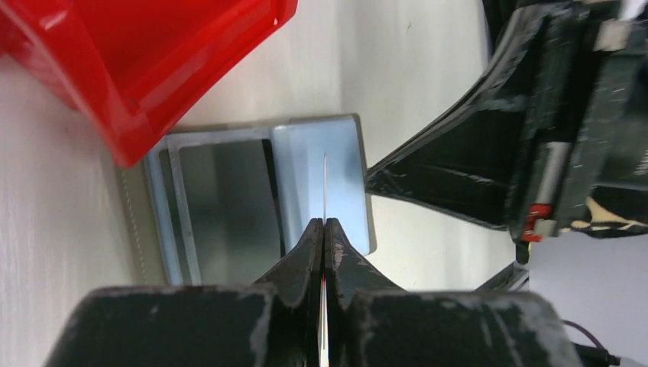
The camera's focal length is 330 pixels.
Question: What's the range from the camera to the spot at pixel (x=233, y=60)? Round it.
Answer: I'd estimate 15 centimeters.

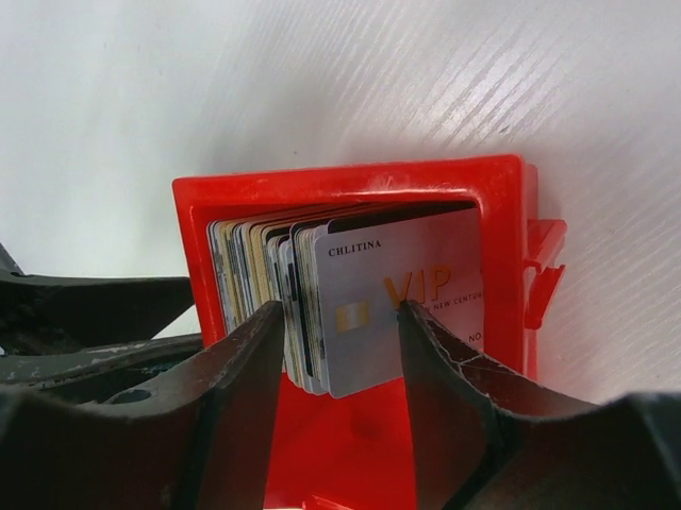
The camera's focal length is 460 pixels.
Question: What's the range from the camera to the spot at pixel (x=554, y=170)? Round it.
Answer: I'd estimate 17 centimeters.

